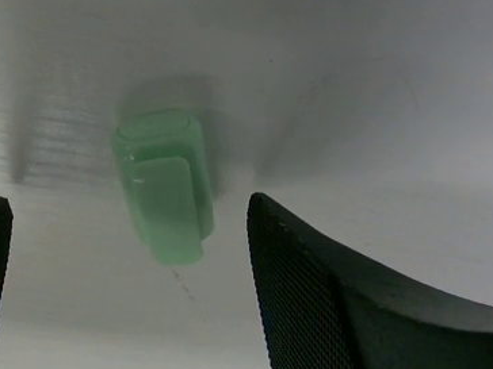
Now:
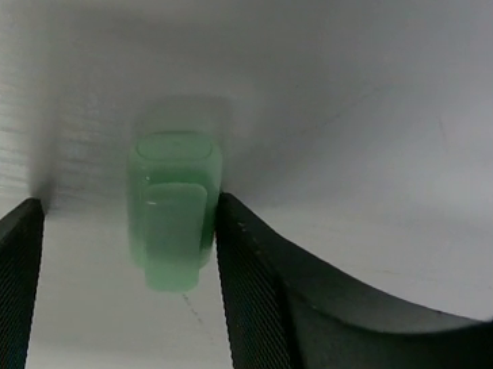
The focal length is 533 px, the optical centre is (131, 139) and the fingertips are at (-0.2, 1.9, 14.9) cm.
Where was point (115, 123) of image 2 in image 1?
[100, 103]
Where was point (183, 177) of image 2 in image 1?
[166, 152]
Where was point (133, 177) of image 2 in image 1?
[118, 156]
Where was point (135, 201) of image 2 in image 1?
[123, 179]
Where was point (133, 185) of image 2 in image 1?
[119, 164]
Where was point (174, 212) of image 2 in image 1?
[160, 188]
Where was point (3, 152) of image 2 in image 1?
out of view
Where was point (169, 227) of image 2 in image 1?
[158, 203]
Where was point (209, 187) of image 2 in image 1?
[191, 159]
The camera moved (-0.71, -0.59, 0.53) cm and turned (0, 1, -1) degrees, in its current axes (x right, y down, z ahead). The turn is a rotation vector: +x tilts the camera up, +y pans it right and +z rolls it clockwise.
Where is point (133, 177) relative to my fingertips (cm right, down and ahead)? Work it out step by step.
Same point in image 1: (118, 156)
Lens distortion: small
Corrected for the turn = (118, 156) rotated by (0, -1, 1) degrees = (108, 156)
Shift in x = 108 - 133 = -25 px
Pixels from centre = 108 - 131 = -23 px
Depth = (focal length * move right - pixels from centre * move ahead) / shift = (533 * (-0.71) - (-23) * 0.53) / (-25) = (-378.43 - (-12.19)) / (-25) = -366.24 / (-25) = 14.6 cm
Right of the camera = (x - centre x) * depth / focal length = (133 - 131) * 14.6 / 533 = 0.1 cm
Down from the camera = (y - centre y) * depth / focal length = (177 - 139) * 14.6 / 533 = 1.0 cm
From the fingertips = (right, down, depth) - fingertips = (0.1, 1.0, 14.6) - (-0.2, 1.9, 14.9) = (0.3, -0.9, -0.3) cm
Would closing now pinch that exact spot? yes
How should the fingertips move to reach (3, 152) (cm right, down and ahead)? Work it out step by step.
Same point in image 1: out of view, so can't triangulate
Estimated depth ≈ 13.9 cm
Right of the camera = (x - centre x) * depth / focal length = (3 - 131) * 13.9 / 533 = -3.3 cm
Down from the camera = (y - centre y) * depth / focal length = (152 - 139) * 13.9 / 533 = 0.3 cm
From the fingertips = (right, down, depth) - fingertips = (-3.3, 0.3, 13.9) - (-0.2, 1.9, 14.9) = (-3.1, -1.6, -1.0) cm
Would closing now pinch that exact spot? maybe
